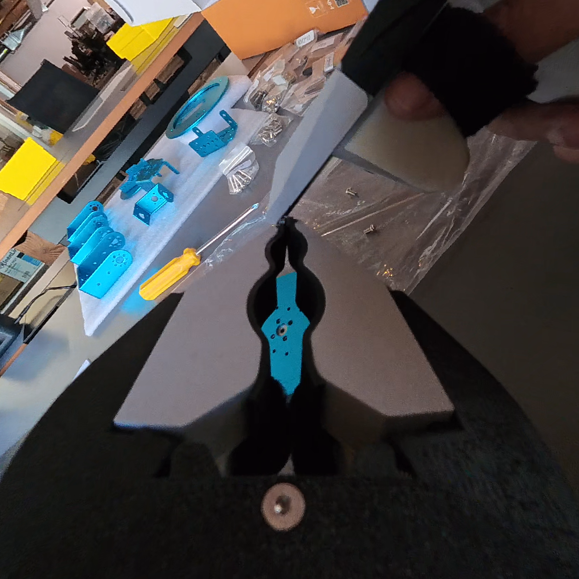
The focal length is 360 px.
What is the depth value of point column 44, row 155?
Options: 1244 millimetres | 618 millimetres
1244 millimetres
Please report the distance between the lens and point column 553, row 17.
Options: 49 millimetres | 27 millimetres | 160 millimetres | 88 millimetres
88 millimetres
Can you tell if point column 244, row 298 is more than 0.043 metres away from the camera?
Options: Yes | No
Yes
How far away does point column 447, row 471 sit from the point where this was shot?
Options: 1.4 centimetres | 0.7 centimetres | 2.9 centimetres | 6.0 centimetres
6.0 centimetres
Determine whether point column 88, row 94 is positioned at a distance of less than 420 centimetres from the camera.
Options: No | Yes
Yes
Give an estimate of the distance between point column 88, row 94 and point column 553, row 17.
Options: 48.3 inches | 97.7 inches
97.7 inches
